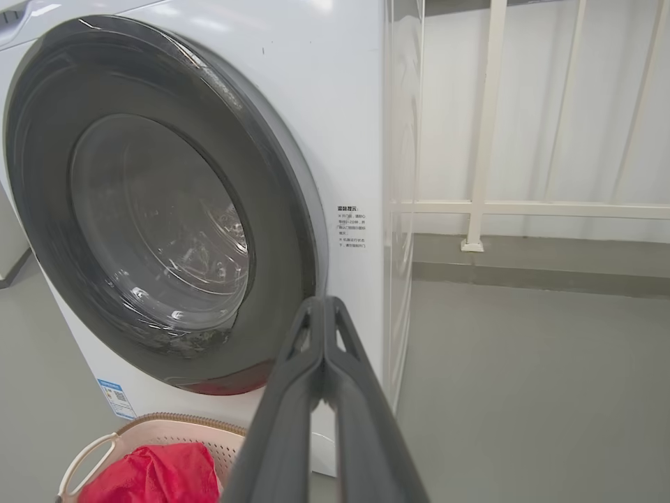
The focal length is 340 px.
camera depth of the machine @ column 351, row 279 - 37.9 cm
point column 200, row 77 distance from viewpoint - 28.3 cm
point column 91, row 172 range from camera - 44.5 cm
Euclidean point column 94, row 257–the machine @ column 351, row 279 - 39.8 cm
